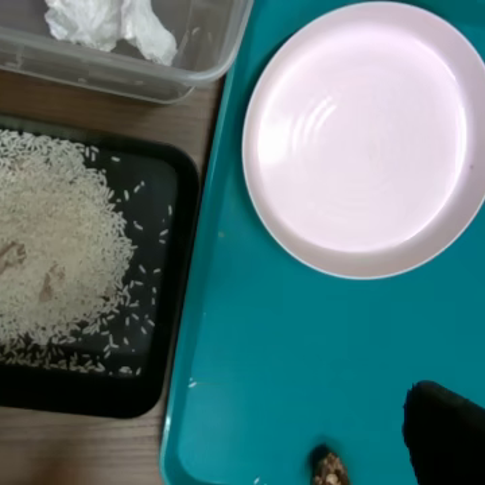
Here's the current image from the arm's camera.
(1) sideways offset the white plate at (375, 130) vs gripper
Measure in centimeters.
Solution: Right: 12.8 cm
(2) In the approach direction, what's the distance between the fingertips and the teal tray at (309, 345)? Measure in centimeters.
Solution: 20.3 cm
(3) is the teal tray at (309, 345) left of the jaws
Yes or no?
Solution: No
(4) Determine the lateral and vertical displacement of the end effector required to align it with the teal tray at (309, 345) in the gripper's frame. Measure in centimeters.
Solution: Right: 8.7 cm, then down: 15.1 cm
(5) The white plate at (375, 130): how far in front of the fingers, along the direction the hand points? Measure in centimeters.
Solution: 24.8 cm
